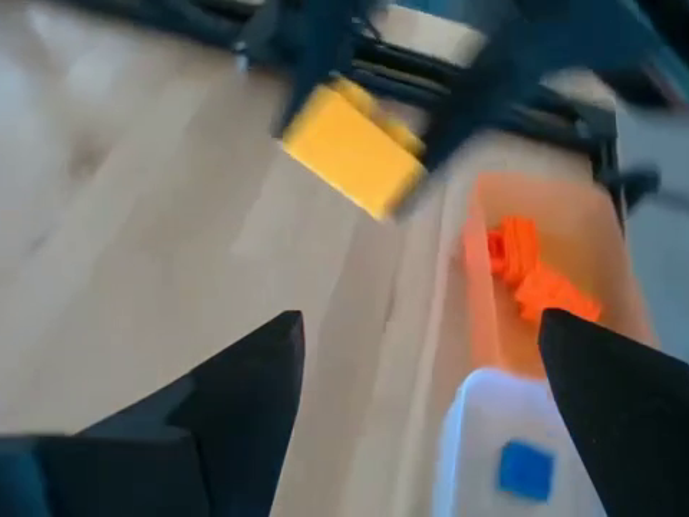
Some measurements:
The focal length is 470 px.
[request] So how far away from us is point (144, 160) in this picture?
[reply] 45.8 cm
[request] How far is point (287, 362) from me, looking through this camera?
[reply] 9.1 cm
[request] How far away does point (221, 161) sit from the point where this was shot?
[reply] 46.5 cm
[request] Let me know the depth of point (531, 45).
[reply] 11.9 cm
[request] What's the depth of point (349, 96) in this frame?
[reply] 12.0 cm
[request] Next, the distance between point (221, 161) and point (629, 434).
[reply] 44.3 cm
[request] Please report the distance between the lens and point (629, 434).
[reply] 7.4 cm
